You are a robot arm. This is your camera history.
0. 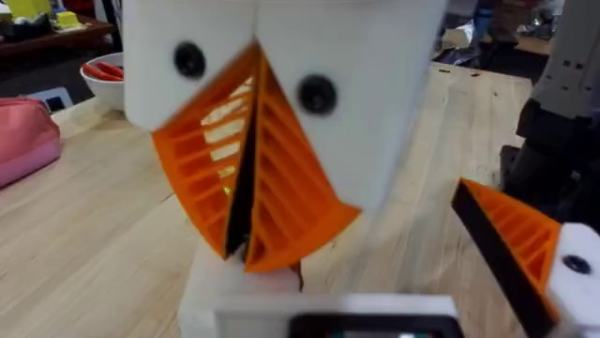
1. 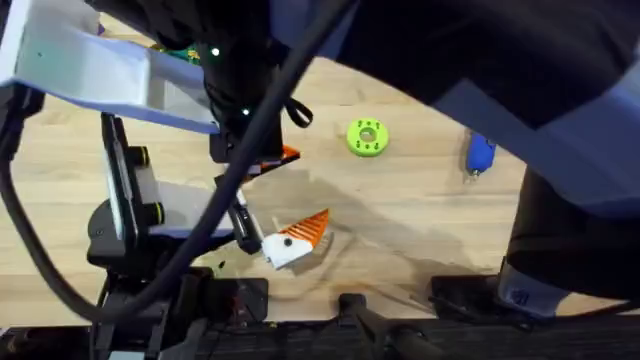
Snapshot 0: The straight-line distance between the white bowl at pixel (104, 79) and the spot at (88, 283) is 381 mm.
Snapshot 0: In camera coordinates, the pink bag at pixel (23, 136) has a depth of 435 mm.
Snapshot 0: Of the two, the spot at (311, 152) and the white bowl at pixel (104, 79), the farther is the white bowl at pixel (104, 79).
